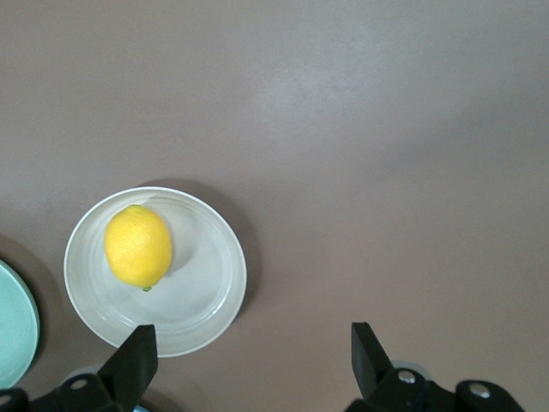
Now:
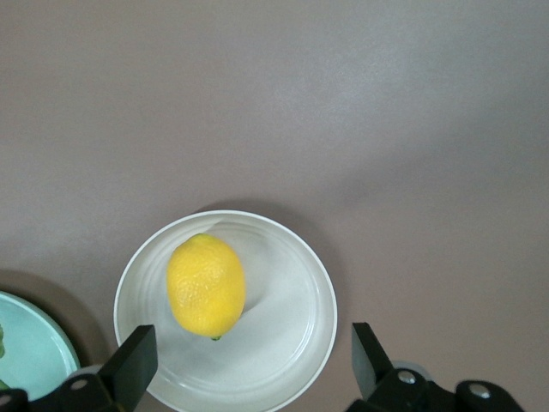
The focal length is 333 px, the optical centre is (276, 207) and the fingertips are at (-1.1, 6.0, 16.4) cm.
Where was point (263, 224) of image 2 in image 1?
[190, 201]
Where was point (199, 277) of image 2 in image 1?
[128, 238]
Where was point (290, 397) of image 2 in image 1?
[207, 340]
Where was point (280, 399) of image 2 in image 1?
[201, 341]
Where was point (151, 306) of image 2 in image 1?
[97, 263]
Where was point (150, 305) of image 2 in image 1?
[97, 262]
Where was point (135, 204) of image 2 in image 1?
[84, 178]
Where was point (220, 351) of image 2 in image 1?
[154, 301]
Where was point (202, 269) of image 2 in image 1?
[130, 232]
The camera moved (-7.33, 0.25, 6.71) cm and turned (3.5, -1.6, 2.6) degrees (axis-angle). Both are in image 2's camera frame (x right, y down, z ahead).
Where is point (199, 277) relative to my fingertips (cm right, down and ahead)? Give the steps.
Same point in image 1: (128, 238)
Lens distortion: small
Without the rotation = (128, 238) rotated by (-3.5, 1.6, -2.6) degrees = (140, 265)
Disparity in x = 140 − 199 = -59 px
Pixels from centre = 140 − 276 = -136 px
Depth = (focal length × move right − pixels from centre × move ahead) / disparity = (333 × (-7.33) − (-136) × 6.71) / (-59) = (-2440.89 − (-912.56)) / (-59) = -1528.33 / (-59) = 25.9 cm
Right of the camera = (x − centre x) × depth / focal length = (199 − 276) × 25.9 / 333 = -6.0 cm
Down from the camera = (y − centre y) × depth / focal length = (277 − 207) × 25.9 / 333 = 5.4 cm
From the fingertips = (right, down, depth) − fingertips = (-6.0, 5.4, 25.9) − (-1.1, 6.0, 16.4) = (-4.9, -0.6, 9.5) cm
Is that point where the fingertips would close? no
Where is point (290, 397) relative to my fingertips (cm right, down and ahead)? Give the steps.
Same point in image 1: (207, 340)
Lens distortion: small
Without the rotation = (207, 340) rotated by (-3.5, 1.6, -2.6) degrees = (222, 366)
Disparity in x = 222 − 290 = -68 px
Pixels from centre = 222 − 276 = -54 px
Depth = (focal length × move right − pixels from centre × move ahead) / disparity = (333 × (-7.33) − (-54) × 6.71) / (-68) = (-2440.89 − (-362.34)) / (-68) = -2078.55 / (-68) = 30.6 cm
Right of the camera ≈ 1.3 cm
Down from the camera ≈ 17.7 cm
From the fingertips = (right, down, depth) − fingertips = (1.3, 17.7, 30.6) − (-1.1, 6.0, 16.4) = (2.4, 11.7, 14.2) cm
Is that point where the fingertips would close? no
